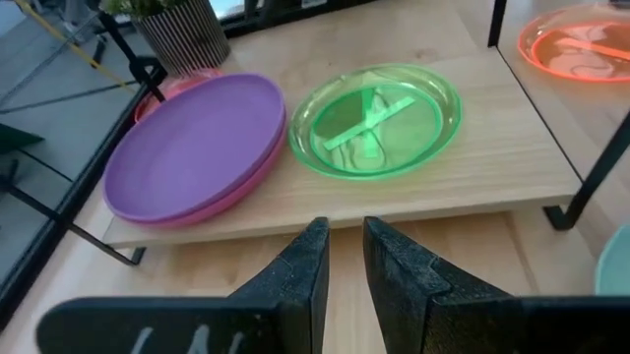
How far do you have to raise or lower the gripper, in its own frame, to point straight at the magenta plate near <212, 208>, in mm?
The gripper should go 55 mm down.
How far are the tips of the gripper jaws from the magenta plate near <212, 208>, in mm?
Around 178 mm, I'd say.
